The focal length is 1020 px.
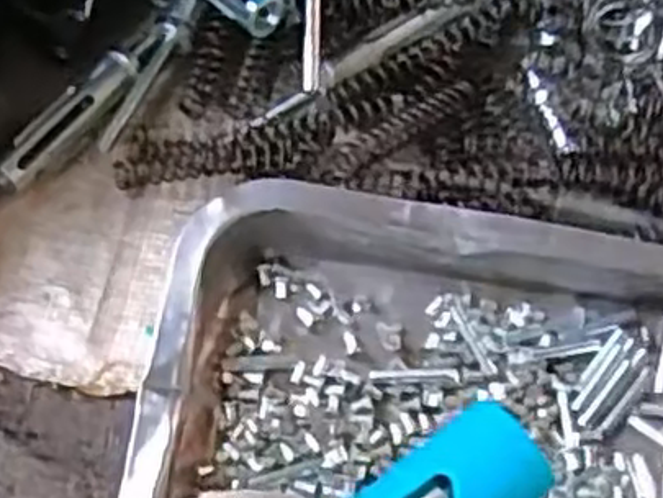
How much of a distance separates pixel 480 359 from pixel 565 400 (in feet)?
0.105

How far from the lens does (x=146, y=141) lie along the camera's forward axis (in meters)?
0.406

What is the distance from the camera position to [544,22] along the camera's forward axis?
0.438m

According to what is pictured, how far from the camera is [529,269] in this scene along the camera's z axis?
36.9cm

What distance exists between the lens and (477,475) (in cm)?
26.9

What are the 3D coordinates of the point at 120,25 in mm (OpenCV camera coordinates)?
(-92, -97, 437)

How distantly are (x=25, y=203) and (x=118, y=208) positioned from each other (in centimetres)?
3.9

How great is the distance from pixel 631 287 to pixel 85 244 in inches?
7.98

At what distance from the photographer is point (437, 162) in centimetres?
41.6

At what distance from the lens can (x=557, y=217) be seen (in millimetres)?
396

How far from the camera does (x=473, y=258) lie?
36.6 cm

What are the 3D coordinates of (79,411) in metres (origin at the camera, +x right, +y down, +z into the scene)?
(-0.093, 0.060, 0.366)

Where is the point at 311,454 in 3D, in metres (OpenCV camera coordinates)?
(-0.007, 0.071, 0.357)

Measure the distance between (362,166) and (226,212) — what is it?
0.237 feet

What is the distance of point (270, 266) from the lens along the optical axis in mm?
377

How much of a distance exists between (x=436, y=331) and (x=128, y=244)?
0.123 m

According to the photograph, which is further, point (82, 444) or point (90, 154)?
point (90, 154)

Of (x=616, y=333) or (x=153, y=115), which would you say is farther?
(x=153, y=115)

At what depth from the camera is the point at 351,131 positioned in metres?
0.408

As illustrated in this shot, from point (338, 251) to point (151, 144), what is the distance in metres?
0.089

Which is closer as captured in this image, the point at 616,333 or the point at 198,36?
the point at 616,333
